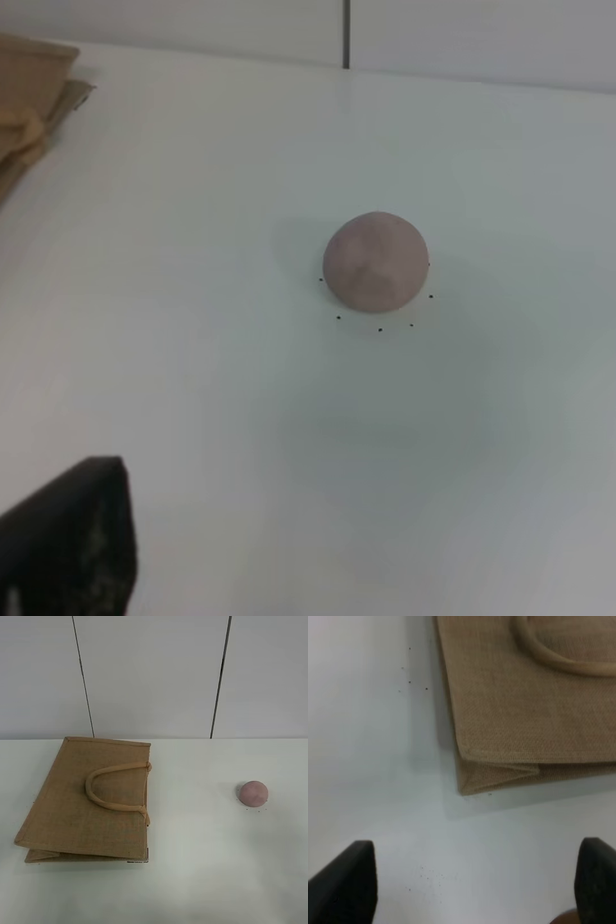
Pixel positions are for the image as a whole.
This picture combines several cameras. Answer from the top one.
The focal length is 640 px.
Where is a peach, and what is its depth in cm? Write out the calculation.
Position in the image: (376, 263)
Opposite edges: (335, 296), (417, 231)
Size in pixels = √((417 - 335)² + (296 - 231)²) = 105 px
Actual size ≈ 7.4 cm
Depth = focal length × actual size / size in pixels = 640 × 7.4 / 105 = 45.1 cm
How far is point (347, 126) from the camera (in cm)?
59.9
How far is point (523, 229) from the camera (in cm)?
51.5
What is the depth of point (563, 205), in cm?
53.5
